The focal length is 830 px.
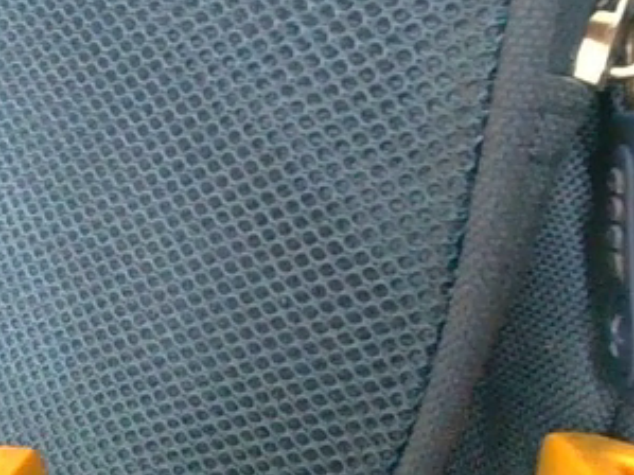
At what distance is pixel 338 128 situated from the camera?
0.091 meters

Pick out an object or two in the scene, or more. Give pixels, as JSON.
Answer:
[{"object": "navy mesh pocket", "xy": [96, 157]}, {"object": "silver slider", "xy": [626, 41]}]

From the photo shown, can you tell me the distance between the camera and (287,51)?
3.61 inches

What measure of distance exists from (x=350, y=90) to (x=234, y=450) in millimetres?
47

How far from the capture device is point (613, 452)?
8.7 cm

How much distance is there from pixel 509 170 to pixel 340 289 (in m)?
0.023

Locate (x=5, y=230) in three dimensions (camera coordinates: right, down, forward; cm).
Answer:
(-4.2, -0.1, 11.1)

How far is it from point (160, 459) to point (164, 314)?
0.065 feet

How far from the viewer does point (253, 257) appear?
0.097 m

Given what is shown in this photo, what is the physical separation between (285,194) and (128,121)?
23 millimetres

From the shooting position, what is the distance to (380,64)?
0.088 metres

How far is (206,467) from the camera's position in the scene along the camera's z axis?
0.106 metres

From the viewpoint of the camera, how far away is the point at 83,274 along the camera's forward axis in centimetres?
10.7

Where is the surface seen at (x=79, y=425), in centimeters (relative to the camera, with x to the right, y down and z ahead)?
(-3.2, 2.5, 11.2)

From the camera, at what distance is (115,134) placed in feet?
0.335
